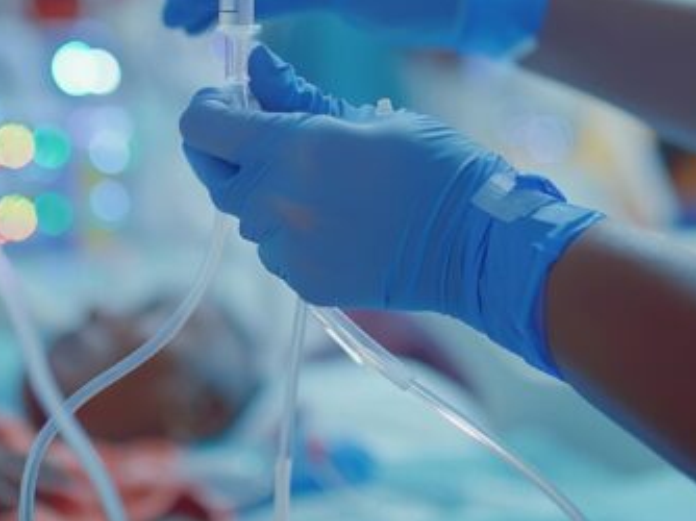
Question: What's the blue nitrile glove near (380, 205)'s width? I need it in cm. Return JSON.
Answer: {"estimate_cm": 9.4}

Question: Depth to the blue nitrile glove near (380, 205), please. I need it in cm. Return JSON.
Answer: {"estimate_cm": 97.1}

